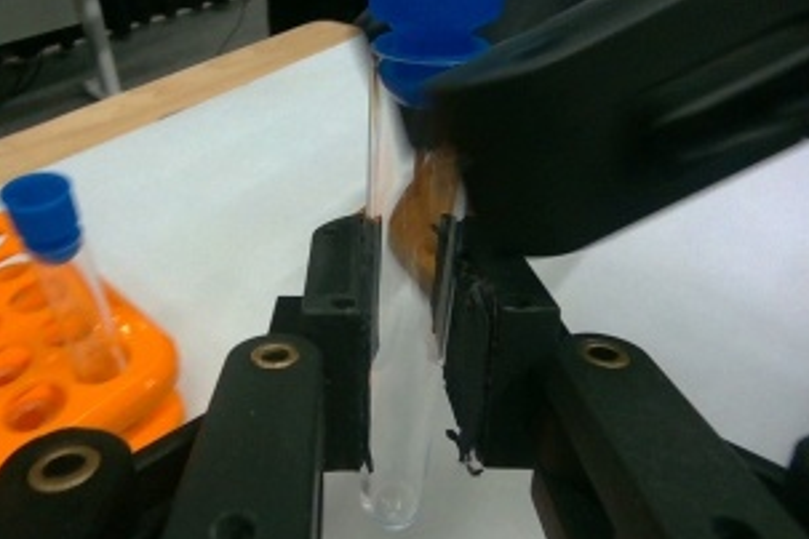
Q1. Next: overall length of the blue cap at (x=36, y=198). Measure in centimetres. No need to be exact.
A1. 2cm

